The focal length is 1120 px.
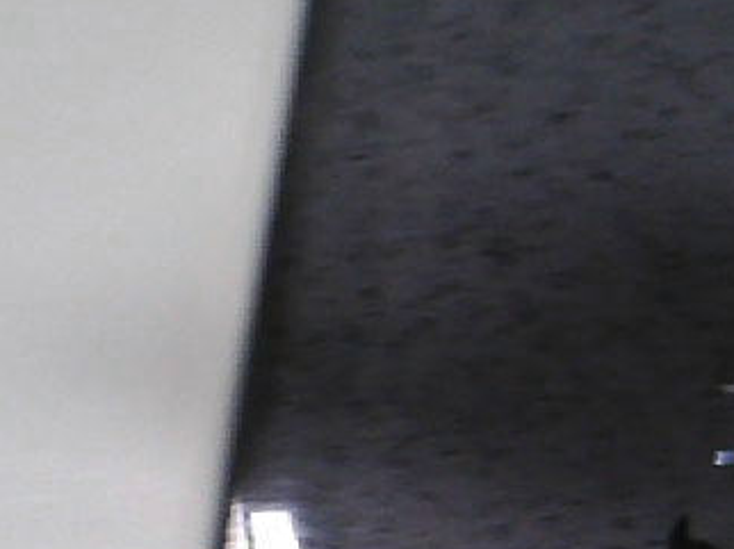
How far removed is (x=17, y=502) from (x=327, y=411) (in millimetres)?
61

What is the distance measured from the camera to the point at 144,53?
21.4cm

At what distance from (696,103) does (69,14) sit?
12.0 centimetres

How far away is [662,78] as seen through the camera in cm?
21.8

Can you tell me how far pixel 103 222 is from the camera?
0.215 metres

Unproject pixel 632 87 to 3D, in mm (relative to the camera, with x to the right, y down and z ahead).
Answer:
(52, -36, 218)

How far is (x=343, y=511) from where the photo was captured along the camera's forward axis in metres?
0.218

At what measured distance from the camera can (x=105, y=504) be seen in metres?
0.216

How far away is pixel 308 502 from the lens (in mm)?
218

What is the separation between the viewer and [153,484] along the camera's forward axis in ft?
0.705

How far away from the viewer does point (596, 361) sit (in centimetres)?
21.9

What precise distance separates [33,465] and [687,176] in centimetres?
13.8

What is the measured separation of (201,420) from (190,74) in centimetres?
6.5

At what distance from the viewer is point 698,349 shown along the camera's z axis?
219 millimetres

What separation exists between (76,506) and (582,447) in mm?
98

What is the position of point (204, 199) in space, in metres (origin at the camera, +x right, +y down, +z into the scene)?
(-0.030, -0.014, 0.214)

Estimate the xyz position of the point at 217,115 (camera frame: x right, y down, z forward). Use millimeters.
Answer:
(-28, -30, 214)

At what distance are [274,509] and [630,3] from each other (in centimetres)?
12.0
